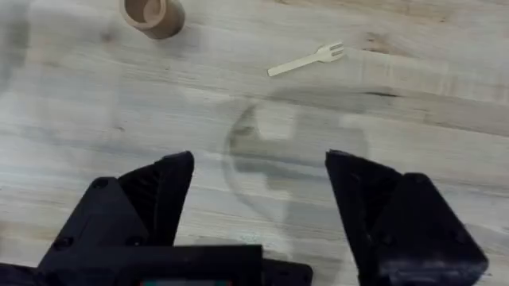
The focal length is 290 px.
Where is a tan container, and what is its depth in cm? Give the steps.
Position in the image: (153, 23)
Edges: (125, 19), (184, 19)
Size in pixels = 184 − 125 = 59 px
True size ≈ 7.8 cm
Depth = focal length × true size / size in pixels = 290 × 7.8 / 59 = 38.3 cm
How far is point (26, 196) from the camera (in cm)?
44.3
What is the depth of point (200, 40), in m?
0.416
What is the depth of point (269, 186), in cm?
43.9
